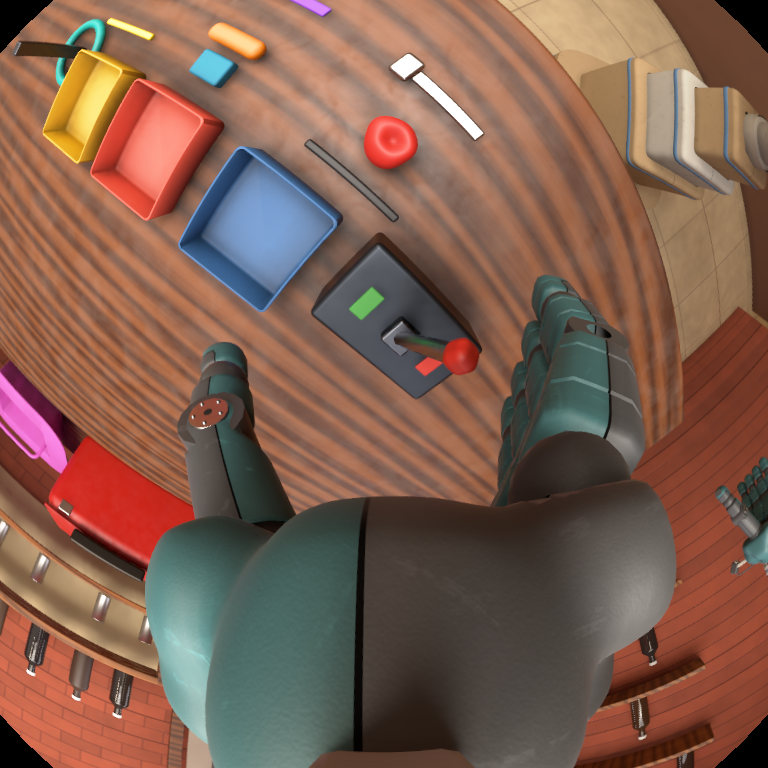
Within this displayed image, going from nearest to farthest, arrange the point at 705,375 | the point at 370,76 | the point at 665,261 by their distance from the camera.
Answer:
the point at 370,76 → the point at 665,261 → the point at 705,375

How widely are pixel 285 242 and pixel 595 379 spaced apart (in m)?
0.33

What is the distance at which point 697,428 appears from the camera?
1049 mm

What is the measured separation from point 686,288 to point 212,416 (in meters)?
2.00

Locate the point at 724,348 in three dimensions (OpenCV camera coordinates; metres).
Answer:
(2.139, -0.223, 1.038)

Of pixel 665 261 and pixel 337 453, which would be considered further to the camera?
pixel 665 261

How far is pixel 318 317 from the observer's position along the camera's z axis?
11.39 inches

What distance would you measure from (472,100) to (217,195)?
11.11 inches

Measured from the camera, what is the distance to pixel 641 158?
397 mm

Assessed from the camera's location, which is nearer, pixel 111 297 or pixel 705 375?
pixel 111 297

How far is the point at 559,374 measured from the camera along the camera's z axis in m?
0.07

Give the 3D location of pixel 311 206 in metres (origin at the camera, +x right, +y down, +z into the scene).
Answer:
(-0.077, -0.188, 0.279)

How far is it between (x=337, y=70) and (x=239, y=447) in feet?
1.14

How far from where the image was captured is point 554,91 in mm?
183

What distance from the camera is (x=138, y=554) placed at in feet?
2.17

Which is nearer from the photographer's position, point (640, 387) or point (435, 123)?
point (435, 123)

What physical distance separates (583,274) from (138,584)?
210.7 cm

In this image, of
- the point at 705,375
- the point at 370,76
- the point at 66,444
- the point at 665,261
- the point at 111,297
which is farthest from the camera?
the point at 705,375

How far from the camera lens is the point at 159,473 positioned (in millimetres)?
604

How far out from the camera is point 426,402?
1.470 feet

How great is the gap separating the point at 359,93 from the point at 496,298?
0.928 ft

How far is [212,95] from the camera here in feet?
0.61

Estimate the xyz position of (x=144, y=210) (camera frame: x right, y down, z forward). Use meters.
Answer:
(-0.271, -0.196, 0.230)
